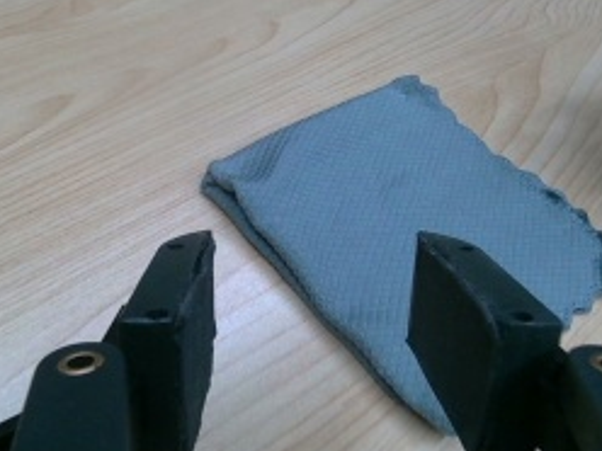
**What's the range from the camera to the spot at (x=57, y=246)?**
~17.4 centimetres

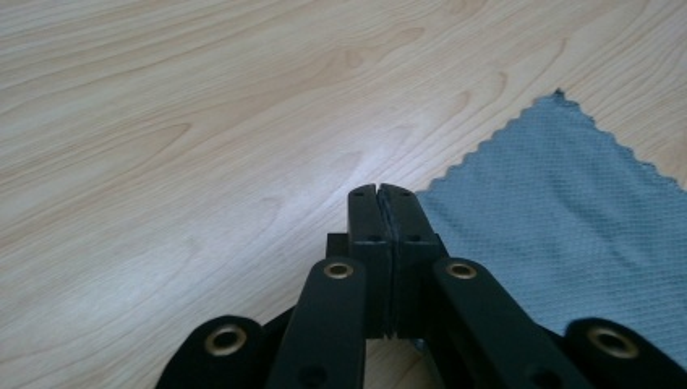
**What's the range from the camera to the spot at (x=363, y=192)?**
~12.7 centimetres

